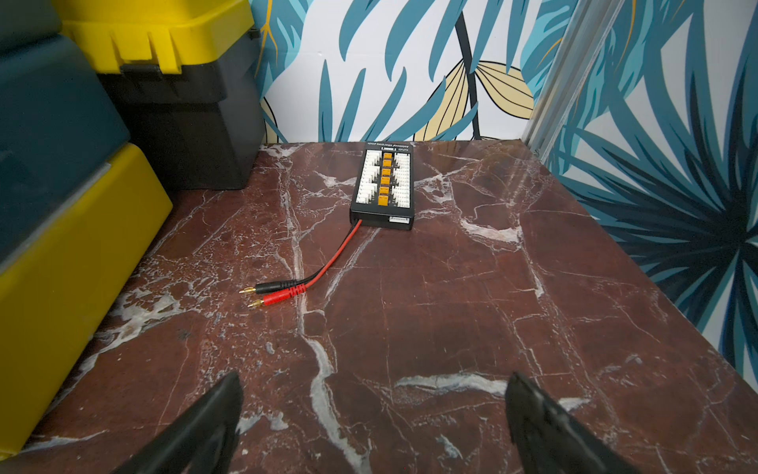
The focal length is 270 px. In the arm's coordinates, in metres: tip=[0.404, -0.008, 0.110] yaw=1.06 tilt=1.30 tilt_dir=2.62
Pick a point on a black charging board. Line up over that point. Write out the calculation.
Black charging board: at (383, 185)
Where the gripper would land: (367, 451)
Error right in the picture ≈ 0.012 m
Error up in the picture ≈ 0.224 m
Picture right, in the arm's axes = (cos(yaw), sin(yaw)) = (cos(1.06), sin(1.06)) = (0.489, 0.872)
Picture up, in the arm's axes = (-sin(yaw), cos(yaw)) = (-0.872, 0.489)
Move = error right × picture right + error up × picture up = 0.012 × (0.489, 0.872) + 0.224 × (-0.872, 0.489) = (-0.189, 0.120) m
New position = tip + move = (0.404, -0.008) + (-0.189, 0.120) = (0.215, 0.112) m
Distance to move = √((-0.189)² + 0.120²) = 0.224 m
Lined up to begin with (within 0.02 m)? 0.224 ≥ 0.02, so no
